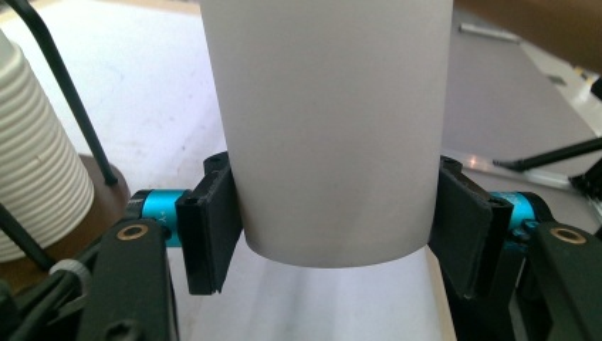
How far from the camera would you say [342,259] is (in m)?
0.07

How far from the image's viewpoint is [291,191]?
0.06 meters

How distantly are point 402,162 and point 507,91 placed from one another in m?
2.19

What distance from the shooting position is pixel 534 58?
2.29 m

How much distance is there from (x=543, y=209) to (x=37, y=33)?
8.24 inches

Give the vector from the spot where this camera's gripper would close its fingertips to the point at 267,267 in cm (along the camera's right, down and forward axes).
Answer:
(-3.1, 5.5, 8.3)

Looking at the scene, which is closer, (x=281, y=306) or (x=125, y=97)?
(x=281, y=306)

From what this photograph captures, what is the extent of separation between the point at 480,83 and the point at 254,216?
2.18m

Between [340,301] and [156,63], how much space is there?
0.34 meters

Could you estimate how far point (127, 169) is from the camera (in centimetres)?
24.1

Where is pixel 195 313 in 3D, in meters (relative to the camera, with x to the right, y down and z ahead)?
(-0.059, 0.080, 0.172)

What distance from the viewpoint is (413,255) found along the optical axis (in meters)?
0.22

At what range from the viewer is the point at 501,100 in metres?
1.74

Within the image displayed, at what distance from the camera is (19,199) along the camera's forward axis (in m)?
0.15

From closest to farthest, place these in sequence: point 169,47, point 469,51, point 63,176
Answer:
point 63,176 < point 169,47 < point 469,51

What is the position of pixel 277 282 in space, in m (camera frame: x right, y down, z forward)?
(-0.015, 0.069, 0.191)

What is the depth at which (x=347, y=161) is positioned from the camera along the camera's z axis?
61 mm

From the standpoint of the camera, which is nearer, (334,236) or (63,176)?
(334,236)

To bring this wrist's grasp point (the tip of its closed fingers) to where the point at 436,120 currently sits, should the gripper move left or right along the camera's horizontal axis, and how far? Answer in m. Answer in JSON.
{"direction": "right", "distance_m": 0.020}

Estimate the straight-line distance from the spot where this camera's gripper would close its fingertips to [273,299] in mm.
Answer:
101

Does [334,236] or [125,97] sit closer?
[334,236]

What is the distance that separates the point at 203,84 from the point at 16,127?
22.0 centimetres

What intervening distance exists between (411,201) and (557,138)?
6.282 ft

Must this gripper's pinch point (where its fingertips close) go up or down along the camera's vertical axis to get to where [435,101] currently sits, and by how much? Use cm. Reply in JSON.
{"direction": "up", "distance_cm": 2.2}

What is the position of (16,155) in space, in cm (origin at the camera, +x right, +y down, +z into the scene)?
(-13.3, -0.7, 14.2)

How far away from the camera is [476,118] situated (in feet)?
5.12

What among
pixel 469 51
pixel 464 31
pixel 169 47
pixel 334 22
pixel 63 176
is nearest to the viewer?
pixel 334 22
